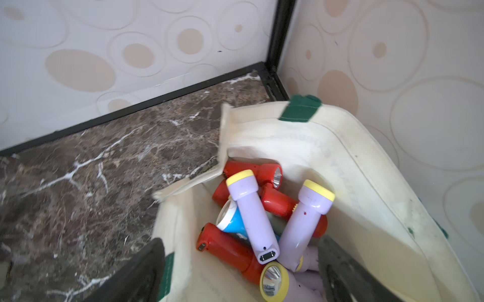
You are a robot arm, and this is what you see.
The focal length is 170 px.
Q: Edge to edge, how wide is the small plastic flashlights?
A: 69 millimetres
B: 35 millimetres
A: B
